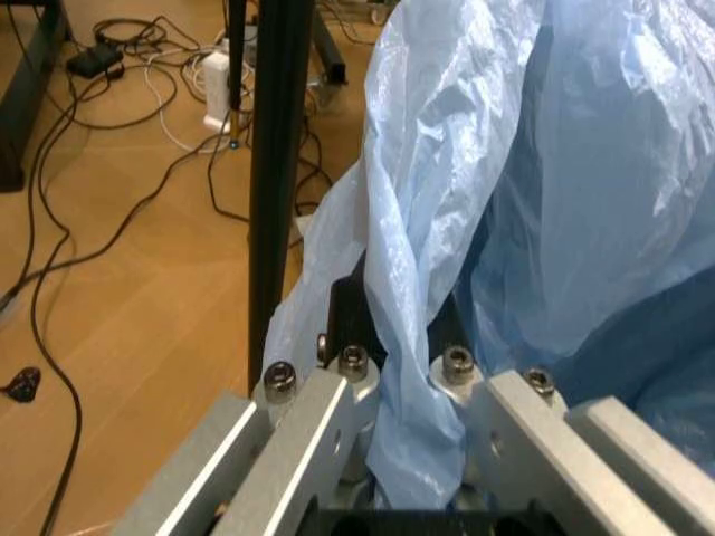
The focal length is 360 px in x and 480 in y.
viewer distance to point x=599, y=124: 4.6 in
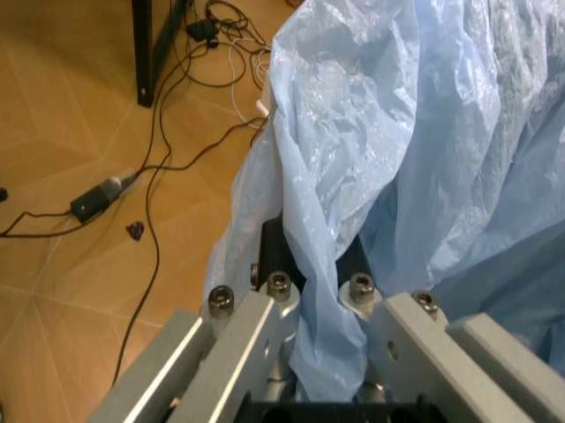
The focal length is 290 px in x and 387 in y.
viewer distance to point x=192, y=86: 51.7 in
